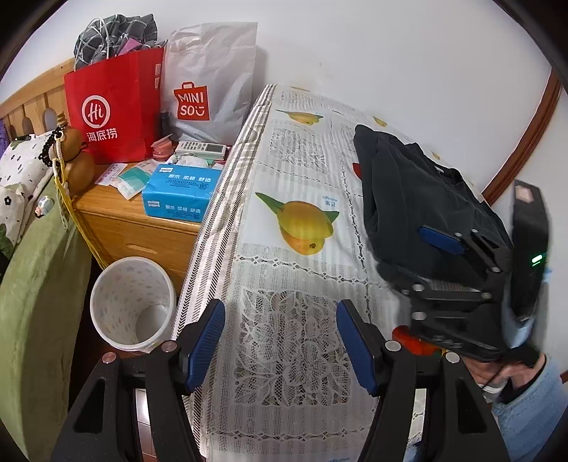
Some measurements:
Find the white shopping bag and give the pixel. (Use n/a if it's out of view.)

(210,89)

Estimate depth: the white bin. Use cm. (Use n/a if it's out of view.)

~52.6 cm

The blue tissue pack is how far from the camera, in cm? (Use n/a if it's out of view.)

~31.6 cm

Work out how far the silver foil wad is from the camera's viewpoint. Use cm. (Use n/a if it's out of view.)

n/a

